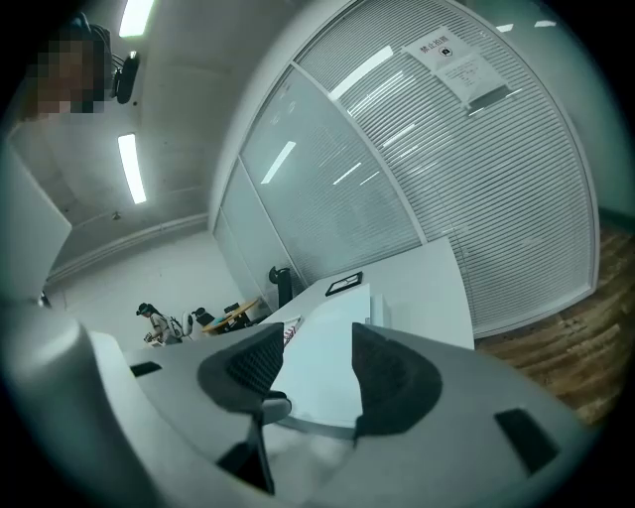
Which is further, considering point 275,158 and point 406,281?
point 275,158

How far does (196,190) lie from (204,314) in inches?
92.37

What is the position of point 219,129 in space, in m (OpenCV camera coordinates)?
(-1.353, -1.701, 1.525)

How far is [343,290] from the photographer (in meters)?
0.733

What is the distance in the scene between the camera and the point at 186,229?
267.1 cm

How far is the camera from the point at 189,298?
7.724 ft

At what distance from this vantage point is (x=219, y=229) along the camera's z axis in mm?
2538

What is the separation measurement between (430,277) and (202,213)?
358.2cm

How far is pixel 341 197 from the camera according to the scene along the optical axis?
0.916 meters

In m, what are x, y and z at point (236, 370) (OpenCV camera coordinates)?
(-0.036, 0.054, 0.052)

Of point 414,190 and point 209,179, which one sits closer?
point 414,190

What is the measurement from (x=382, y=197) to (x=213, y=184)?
2.595 m

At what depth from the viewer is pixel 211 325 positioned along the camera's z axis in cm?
179.7

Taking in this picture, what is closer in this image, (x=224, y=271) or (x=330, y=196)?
(x=330, y=196)

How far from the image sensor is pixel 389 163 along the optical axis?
2.225 feet

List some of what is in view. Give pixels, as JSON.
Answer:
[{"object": "folder", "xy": [342, 303]}]

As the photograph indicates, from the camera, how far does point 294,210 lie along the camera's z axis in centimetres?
120.8

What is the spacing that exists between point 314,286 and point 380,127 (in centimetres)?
112.6
